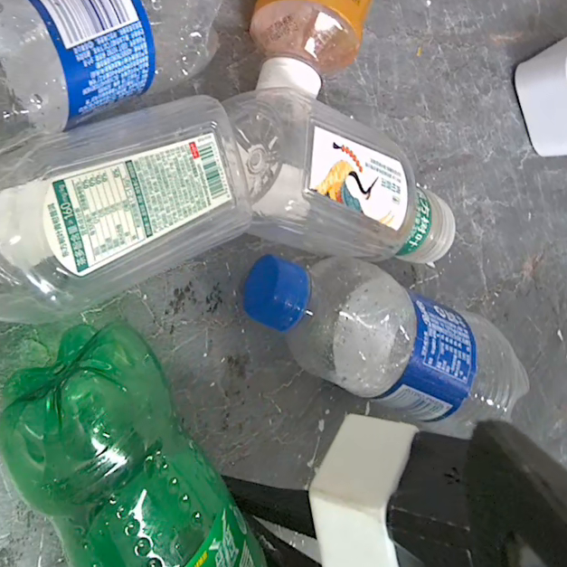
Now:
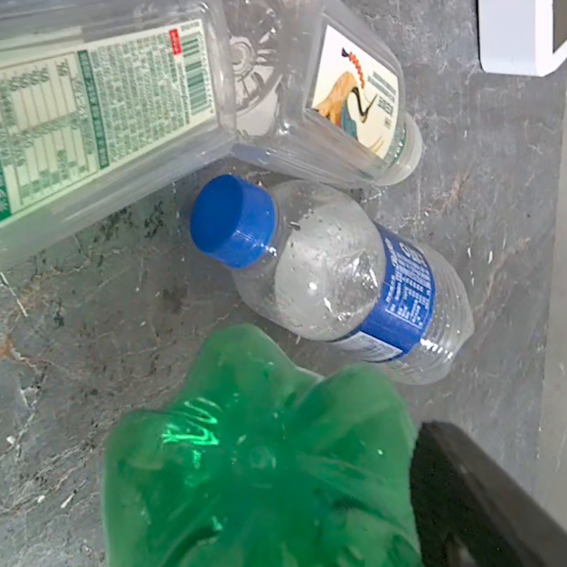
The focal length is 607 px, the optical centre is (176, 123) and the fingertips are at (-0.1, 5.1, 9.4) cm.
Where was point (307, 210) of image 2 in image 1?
[351, 285]
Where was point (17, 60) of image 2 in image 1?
[87, 169]
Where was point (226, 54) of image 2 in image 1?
[244, 157]
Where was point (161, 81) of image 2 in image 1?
[185, 177]
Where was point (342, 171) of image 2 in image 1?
[360, 242]
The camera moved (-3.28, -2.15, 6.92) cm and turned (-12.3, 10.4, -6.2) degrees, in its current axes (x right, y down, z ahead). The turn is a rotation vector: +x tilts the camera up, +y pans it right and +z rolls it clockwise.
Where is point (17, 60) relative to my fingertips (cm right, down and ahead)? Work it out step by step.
Same point in image 1: (87, 169)
Lens distortion: small
Without the rotation = (87, 169) rotated by (12.3, -10.4, 6.2) degrees = (-29, 20)
Shift in x = -29 - 17 = -46 px
Pixels from centre = -29 - 176 = -205 px
Depth = (focal length * move right - pixels from centre * move ahead) / shift = (607 * (-3.28) - (-205) * 6.92) / (-46) = (-1990.96 - (-1418.6)) / (-46) = -572.36 / (-46) = 12.4 cm
Right of the camera = (x - centre x) * depth / focal length = (17 - 176) * 12.4 / 607 = -3.2 cm
Down from the camera = (y - centre y) * depth / focal length = (60 - 123) * 12.4 / 607 = -1.3 cm
From the fingertips = (right, down, depth) - fingertips = (-3.2, -1.3, 12.4) - (-0.1, 5.1, 9.4) = (-3.1, -6.4, 3.0) cm
Would the fingertips close on that exact spot? no
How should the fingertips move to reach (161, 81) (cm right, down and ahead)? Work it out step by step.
Same point in image 1: (185, 177)
Lens distortion: small
Without the rotation = (185, 177) rotated by (12.3, -10.4, 6.2) degrees = (75, 40)
Shift in x = 75 - 161 = -86 px
Pixels from centre = 75 - 176 = -101 px
Depth = (focal length * move right - pixels from centre * move ahead) / shift = (607 * (-3.28) - (-101) * 6.92) / (-86) = (-1990.96 - (-698.92)) / (-86) = -1292.04 / (-86) = 15.0 cm
Right of the camera = (x - centre x) * depth / focal length = (161 - 176) * 15.0 / 607 = -0.4 cm
Down from the camera = (y - centre y) * depth / focal length = (81 - 123) * 15.0 / 607 = -1.0 cm
From the fingertips = (right, down, depth) - fingertips = (-0.4, -1.0, 15.0) - (-0.1, 5.1, 9.4) = (-0.3, -6.1, 5.6) cm
Would the fingertips close on that exact spot? no
